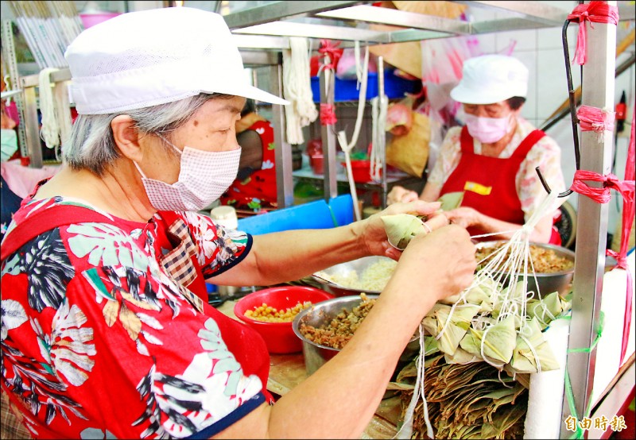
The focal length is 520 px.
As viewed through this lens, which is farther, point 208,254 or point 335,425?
point 208,254

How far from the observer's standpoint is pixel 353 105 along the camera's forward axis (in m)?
4.73

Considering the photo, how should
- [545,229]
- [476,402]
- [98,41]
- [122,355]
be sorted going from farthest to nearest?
[545,229] > [476,402] > [98,41] > [122,355]

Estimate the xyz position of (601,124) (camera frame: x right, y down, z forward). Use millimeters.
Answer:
(697, -236, 1286)

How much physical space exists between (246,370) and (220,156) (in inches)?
22.1

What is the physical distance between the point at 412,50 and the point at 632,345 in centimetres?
311

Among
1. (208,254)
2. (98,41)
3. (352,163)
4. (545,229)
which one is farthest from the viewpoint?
(352,163)

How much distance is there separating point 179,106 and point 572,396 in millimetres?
1328

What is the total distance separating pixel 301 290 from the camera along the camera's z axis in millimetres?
2215

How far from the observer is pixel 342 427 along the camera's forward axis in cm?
106

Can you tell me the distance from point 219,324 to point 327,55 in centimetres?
214

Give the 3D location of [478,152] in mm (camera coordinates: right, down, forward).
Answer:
(1092, -456, 3547)

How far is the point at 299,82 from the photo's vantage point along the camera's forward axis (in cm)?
288

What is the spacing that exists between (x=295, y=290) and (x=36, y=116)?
3.01 metres

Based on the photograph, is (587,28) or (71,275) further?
(587,28)

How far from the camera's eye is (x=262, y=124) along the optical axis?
4121 millimetres

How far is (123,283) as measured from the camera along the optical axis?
1055 mm

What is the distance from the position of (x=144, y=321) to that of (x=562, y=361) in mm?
1119

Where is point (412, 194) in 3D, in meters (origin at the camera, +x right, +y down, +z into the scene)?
(0.38, -0.10, 2.10)

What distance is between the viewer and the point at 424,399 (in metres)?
1.41

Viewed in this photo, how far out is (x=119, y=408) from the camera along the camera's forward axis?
1034mm

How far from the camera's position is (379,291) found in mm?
2082

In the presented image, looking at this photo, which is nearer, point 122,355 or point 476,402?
point 122,355
